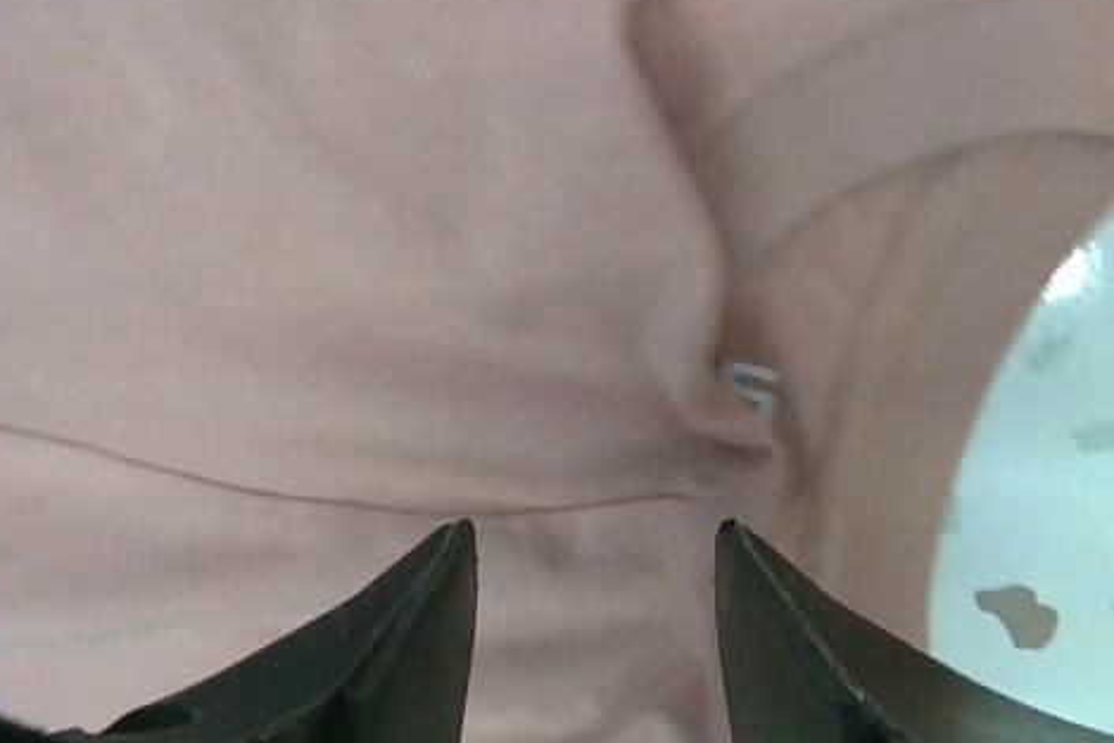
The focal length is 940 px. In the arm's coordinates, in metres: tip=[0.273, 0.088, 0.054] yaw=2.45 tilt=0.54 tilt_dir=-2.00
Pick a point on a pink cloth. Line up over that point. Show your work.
Pink cloth: at (300, 207)
Where the gripper would land: (629, 444)
Error right in the image ~ -0.065 m
Error up in the image ~ 0.047 m
Image right, in the arm's axes = (cos(yaw), sin(yaw)) = (cos(2.45), sin(2.45)) = (-0.770, 0.638)
Image up, in the arm's axes = (-sin(yaw), cos(yaw)) = (-0.638, -0.770)
Move = error right * image right + error up * image up = -0.065 * (-0.770, 0.638) + 0.047 * (-0.638, -0.770) = (0.020, -0.078) m
Target = tip + move = (0.273, 0.088) + (0.020, -0.078) = (0.293, 0.010) m
Length of the move = sqrt(0.020**2 + (-0.078)**2) = 0.081 m
Lined up already (within 0.02 m)? 0.081 >= 0.02, so no
